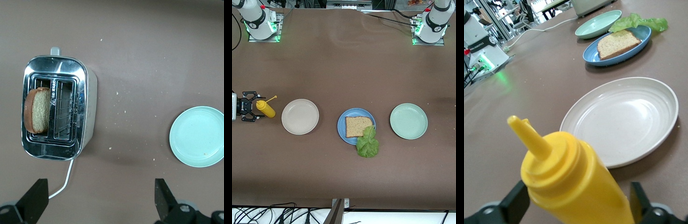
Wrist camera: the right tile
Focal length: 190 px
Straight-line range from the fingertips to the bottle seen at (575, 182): 0.07 metres.
